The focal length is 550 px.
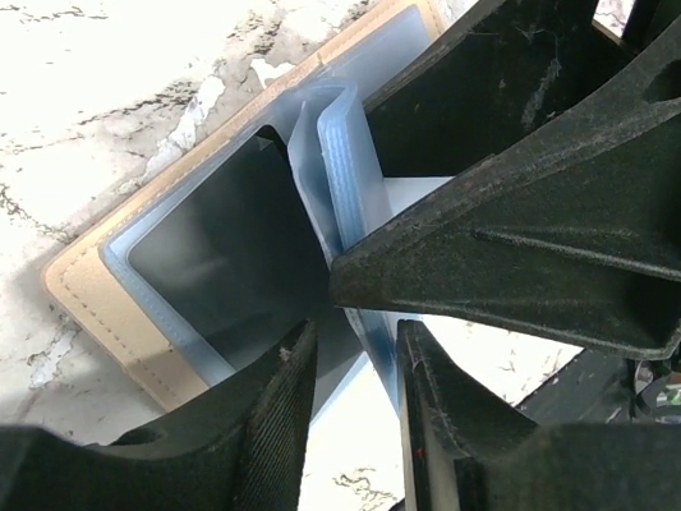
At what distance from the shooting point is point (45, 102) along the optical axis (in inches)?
5.16

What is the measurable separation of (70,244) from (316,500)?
12.4cm

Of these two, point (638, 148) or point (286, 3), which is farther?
point (286, 3)

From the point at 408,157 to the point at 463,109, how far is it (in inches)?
0.89

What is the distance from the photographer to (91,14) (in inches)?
5.31

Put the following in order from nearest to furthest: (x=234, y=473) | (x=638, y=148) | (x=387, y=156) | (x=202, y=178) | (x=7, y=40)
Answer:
(x=234, y=473)
(x=638, y=148)
(x=7, y=40)
(x=202, y=178)
(x=387, y=156)

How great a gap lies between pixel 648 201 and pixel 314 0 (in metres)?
0.118

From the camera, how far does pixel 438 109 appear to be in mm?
167

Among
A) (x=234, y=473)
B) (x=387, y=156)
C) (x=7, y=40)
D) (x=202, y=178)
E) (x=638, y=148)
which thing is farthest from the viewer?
(x=387, y=156)

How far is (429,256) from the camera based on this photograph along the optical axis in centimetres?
12.0

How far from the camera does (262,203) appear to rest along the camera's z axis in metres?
0.161

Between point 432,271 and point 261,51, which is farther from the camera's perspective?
point 261,51

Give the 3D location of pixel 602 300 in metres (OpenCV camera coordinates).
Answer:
(0.063, 0.011, 0.128)

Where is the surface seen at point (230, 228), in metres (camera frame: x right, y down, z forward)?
(-0.030, -0.008, 0.157)

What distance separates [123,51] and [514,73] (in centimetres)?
10.7

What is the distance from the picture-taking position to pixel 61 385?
14.0 cm

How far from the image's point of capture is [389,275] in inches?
4.84

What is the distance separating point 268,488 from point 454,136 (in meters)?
0.125

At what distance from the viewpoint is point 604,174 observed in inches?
4.25

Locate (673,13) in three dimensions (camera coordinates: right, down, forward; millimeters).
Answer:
(82, -60, 130)

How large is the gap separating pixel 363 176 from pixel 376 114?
37mm

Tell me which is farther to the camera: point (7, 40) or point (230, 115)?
point (230, 115)

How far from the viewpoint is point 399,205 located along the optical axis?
0.603 feet
